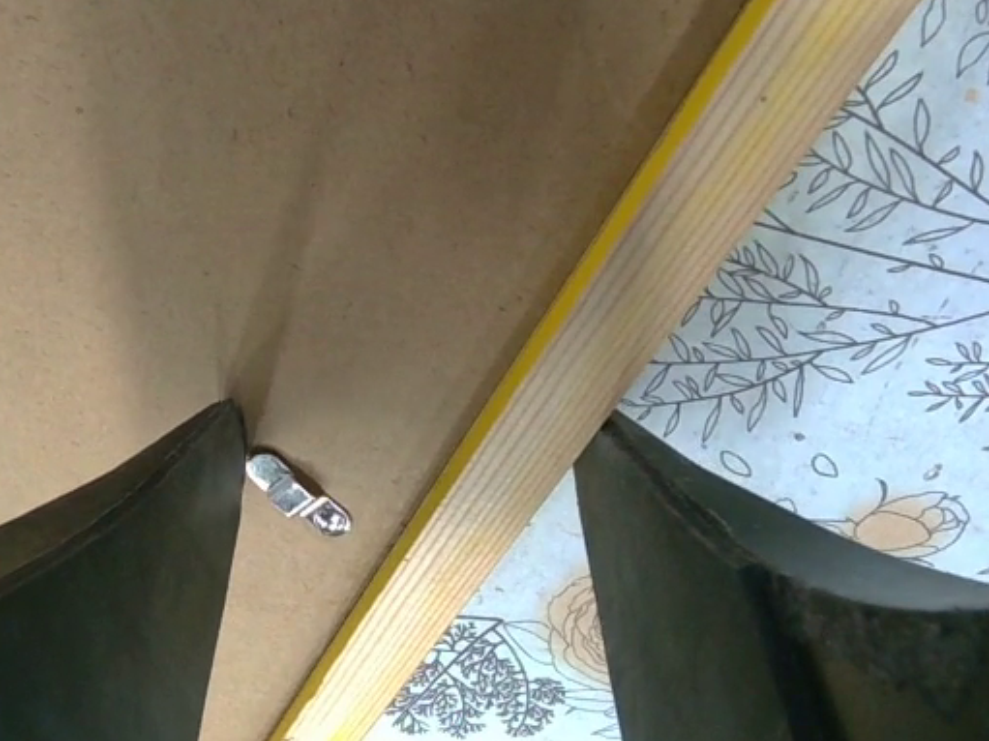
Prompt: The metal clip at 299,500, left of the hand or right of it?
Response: The metal clip at 299,500 lies to the gripper's left.

